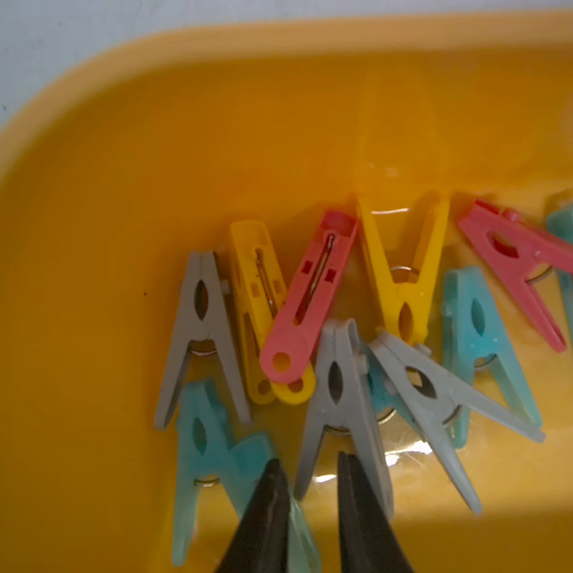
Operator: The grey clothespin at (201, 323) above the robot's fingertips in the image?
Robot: Yes
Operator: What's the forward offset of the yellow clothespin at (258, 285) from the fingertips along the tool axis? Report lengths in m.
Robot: 0.025
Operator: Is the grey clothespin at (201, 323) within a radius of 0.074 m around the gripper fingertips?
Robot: Yes
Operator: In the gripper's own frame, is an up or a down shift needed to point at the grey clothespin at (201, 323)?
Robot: up
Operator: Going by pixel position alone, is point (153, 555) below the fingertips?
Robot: Yes
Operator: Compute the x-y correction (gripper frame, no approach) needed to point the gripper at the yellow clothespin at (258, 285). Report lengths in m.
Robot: 0.013 to the left, 0.045 up
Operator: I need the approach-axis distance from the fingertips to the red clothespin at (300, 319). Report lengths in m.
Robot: 0.020
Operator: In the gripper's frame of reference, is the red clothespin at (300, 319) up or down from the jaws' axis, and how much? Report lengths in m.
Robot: 0.036 up
